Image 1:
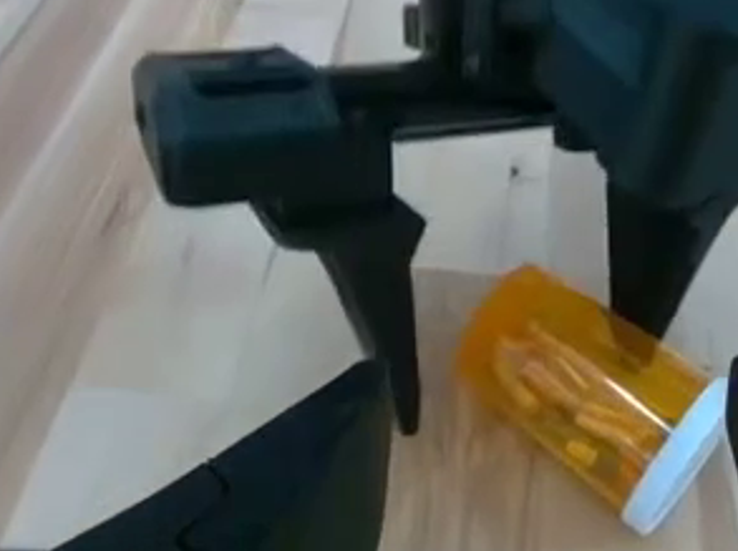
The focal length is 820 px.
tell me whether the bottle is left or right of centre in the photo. Right
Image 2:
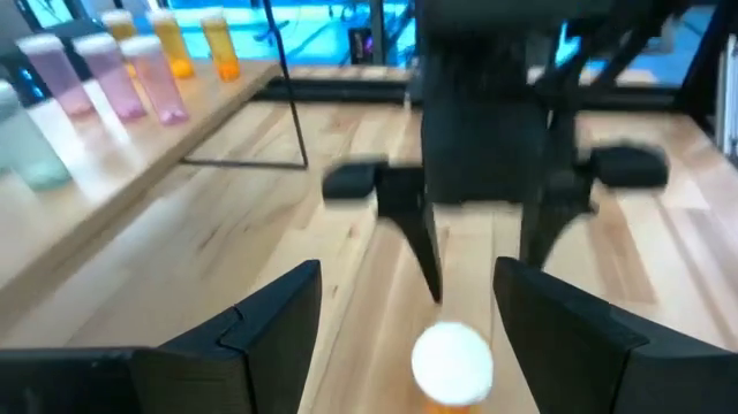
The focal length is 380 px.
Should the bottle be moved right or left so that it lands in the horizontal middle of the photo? Right
